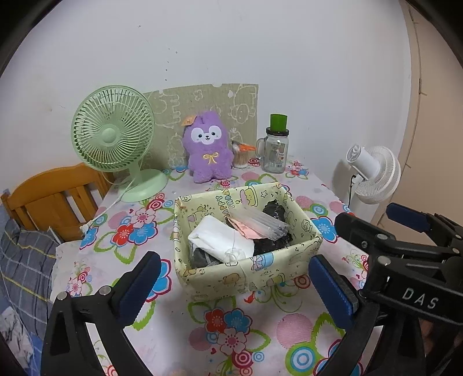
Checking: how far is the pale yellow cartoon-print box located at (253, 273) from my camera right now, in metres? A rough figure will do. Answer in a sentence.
The pale yellow cartoon-print box located at (253, 273) lies at roughly 0.20 metres from the camera.
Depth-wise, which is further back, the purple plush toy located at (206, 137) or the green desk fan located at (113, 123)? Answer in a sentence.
Checking the purple plush toy located at (206, 137) against the green desk fan located at (113, 123), the farther from the camera turns out to be the purple plush toy.
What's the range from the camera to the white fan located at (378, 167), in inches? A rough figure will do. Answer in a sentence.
Relative to the camera, the white fan located at (378, 167) sits at a depth of 23 inches.
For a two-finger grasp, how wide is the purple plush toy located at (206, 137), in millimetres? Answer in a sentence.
The width of the purple plush toy located at (206, 137) is 124 millimetres.
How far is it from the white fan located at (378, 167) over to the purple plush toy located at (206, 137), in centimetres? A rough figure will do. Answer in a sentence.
Taking depth into account, the white fan located at (378, 167) and the purple plush toy located at (206, 137) are 72 centimetres apart.
